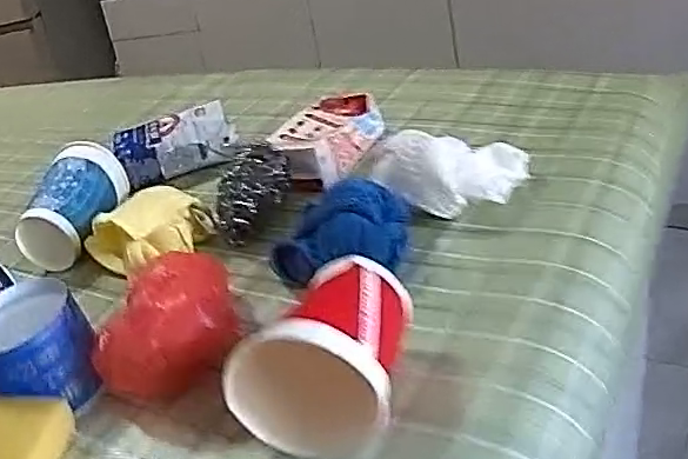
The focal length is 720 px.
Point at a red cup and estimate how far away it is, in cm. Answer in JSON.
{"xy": [305, 385], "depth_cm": 29.4}
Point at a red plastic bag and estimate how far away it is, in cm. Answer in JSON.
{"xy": [174, 326], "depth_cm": 33.1}
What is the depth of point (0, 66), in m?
2.210
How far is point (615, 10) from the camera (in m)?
1.579
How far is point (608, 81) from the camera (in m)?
0.620
